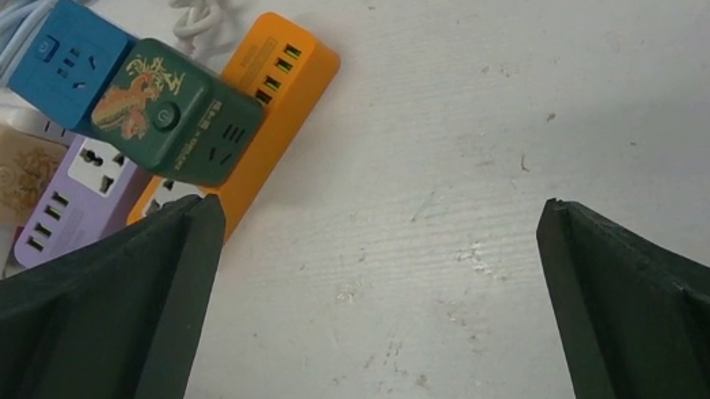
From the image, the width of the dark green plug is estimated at 74 mm.
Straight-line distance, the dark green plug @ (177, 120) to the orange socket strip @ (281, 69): 77 mm.
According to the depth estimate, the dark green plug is 280 mm from the camera.
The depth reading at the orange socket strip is 340 mm.
